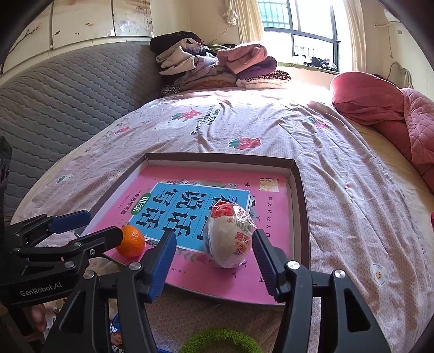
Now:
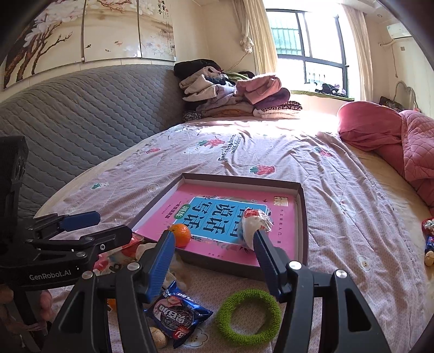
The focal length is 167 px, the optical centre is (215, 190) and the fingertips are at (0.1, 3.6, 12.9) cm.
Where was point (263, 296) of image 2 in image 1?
[239, 341]
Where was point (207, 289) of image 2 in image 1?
[164, 320]
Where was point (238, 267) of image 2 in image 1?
[207, 289]
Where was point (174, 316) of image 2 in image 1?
out of view
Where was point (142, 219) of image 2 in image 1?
[96, 216]
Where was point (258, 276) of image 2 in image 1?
[235, 303]
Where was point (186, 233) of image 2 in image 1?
[136, 240]
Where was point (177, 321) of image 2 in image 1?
out of view
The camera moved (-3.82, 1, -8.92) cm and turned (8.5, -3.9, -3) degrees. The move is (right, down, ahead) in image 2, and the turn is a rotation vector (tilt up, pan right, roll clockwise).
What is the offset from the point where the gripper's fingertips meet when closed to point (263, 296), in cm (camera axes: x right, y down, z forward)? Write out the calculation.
Same point in image 1: (239, 341)
Lens distortion: too large to triangulate
Depth ≈ 16.0 cm
Right of the camera ≈ 5.6 cm
Down from the camera ≈ 12.4 cm
From the fingertips = (right, down, depth) − fingertips = (5.6, 12.4, 16.0) − (0.1, 3.6, 12.9) = (5.5, 8.8, 3.1) cm
Is that point where the fingertips would close? no
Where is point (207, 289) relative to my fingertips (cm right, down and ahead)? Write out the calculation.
Same point in image 1: (164, 320)
Lens distortion: too large to triangulate
Depth ≈ 19.7 cm
Right of the camera ≈ -1.1 cm
Down from the camera ≈ 13.5 cm
From the fingertips = (right, down, depth) − fingertips = (-1.1, 13.5, 19.7) − (0.1, 3.6, 12.9) = (-1.2, 9.9, 6.8) cm
Is that point where the fingertips would close? no
